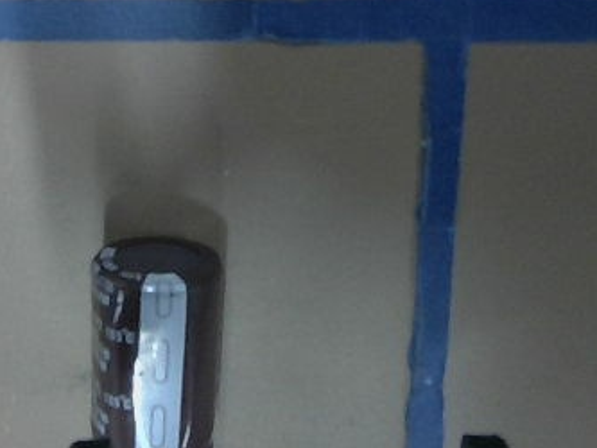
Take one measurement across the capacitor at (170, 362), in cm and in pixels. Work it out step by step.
True size ≈ 2.8 cm
Edges: (94, 362), (217, 362)
Size in pixels = 217 - 94 = 123 px
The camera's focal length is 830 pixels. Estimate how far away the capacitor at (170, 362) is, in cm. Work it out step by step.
Depth = focal length · true size / size in pixels = 830 · 2.8 / 123 = 18.9 cm
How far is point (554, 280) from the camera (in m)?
0.197
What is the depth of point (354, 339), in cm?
20.6
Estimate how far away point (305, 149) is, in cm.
19.3
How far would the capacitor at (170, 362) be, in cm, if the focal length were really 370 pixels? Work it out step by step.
Depth = focal length · true size / size in pixels = 370 · 2.8 / 123 = 8.4 cm
